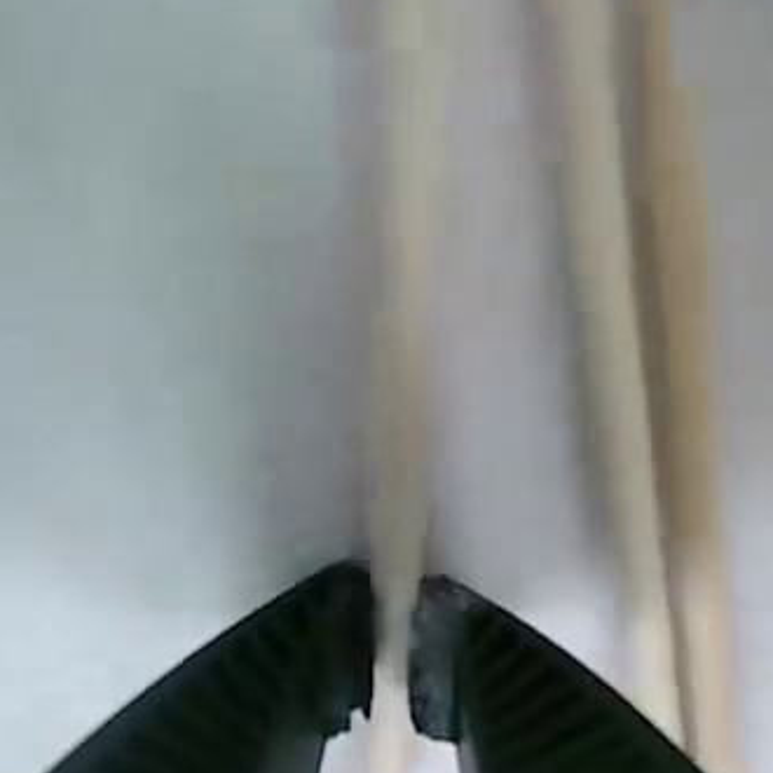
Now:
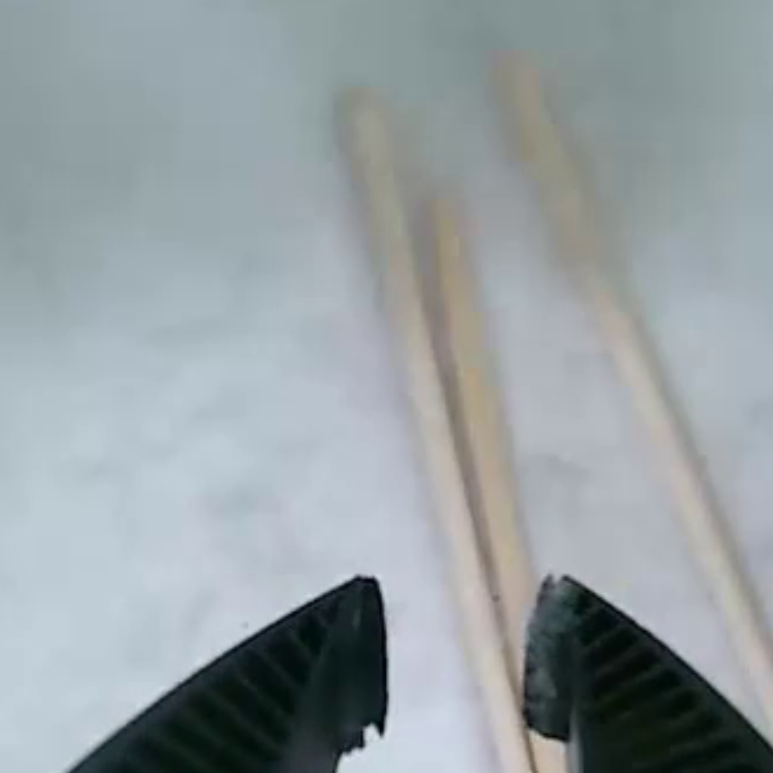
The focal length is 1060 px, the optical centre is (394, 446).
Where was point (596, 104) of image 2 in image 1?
out of view
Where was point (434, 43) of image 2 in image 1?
out of view
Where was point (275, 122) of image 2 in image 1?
out of view
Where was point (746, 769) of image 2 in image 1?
on the gripper
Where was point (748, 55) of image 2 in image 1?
out of view
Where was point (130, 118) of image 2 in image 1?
out of view
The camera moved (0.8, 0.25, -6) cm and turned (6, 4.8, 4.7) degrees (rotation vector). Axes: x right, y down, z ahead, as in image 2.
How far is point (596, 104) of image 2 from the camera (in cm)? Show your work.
Same point in image 1: out of view, so can't triangulate
Depth by eye ≈ 17.9 cm
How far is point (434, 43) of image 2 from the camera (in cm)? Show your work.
Same point in image 1: out of view, so can't triangulate
Depth by eye ≈ 17.0 cm
